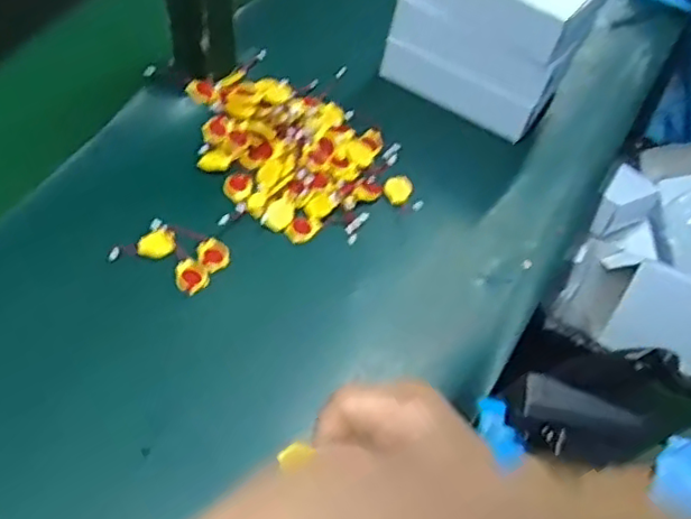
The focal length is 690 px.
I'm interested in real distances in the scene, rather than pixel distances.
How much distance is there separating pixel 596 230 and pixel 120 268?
0.486 metres

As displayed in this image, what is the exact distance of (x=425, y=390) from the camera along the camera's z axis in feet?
1.309

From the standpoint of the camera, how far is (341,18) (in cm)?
63.5

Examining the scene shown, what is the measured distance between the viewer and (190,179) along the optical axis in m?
0.530

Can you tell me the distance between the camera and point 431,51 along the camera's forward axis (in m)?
0.585

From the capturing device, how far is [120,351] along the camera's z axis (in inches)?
17.46

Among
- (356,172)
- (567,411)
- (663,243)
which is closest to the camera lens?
(567,411)

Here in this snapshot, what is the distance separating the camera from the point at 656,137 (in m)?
0.999

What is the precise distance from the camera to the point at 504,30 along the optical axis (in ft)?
1.746

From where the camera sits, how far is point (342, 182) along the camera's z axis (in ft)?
1.775

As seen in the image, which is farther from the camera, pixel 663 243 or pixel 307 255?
pixel 663 243

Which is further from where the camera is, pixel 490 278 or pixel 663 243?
pixel 663 243

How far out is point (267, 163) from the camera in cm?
53.7

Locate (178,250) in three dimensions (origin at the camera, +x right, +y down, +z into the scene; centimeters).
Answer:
(-12.0, -0.6, 49.1)

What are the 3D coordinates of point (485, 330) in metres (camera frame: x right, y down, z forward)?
(0.097, 0.050, 0.494)

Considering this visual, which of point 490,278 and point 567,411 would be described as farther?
point 490,278

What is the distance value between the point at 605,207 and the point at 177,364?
1.528 feet

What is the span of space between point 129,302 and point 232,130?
0.167m

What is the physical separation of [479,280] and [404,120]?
194 millimetres

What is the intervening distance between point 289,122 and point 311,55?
0.129m

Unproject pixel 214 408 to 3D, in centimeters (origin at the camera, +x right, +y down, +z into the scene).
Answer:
(-8.6, 9.8, 44.7)

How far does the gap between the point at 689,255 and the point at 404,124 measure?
34.0 centimetres

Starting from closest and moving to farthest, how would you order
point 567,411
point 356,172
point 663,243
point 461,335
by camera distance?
point 567,411
point 461,335
point 356,172
point 663,243
